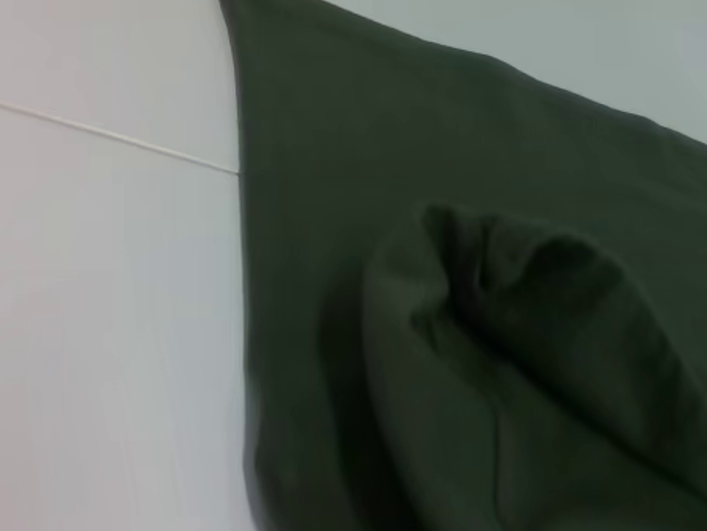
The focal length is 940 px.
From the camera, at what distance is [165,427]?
0.744 feet

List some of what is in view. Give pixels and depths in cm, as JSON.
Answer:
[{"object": "shirt", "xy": [565, 387], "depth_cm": 28.1}, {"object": "tabletop", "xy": [68, 124], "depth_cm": 29.7}]

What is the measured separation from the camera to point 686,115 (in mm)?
545

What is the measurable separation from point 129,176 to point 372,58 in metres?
0.161

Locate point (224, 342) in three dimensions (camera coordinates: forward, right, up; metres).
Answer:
(0.256, -0.035, -0.021)

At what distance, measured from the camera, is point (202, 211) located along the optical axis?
0.294 metres

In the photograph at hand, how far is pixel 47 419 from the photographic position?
0.215 m

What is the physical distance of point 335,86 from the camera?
0.387m

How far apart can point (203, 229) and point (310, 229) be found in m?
0.037

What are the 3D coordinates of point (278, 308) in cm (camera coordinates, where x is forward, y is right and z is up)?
(27.4, -2.2, -1.2)

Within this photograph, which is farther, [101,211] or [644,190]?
[644,190]

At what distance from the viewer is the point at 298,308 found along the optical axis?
277mm

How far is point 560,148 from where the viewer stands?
0.439m

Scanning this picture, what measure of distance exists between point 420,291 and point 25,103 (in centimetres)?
13.4

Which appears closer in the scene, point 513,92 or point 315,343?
point 315,343

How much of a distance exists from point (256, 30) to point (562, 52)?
21.3cm

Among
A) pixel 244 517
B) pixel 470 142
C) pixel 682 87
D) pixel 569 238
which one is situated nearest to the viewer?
pixel 244 517

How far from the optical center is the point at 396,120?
15.31 inches
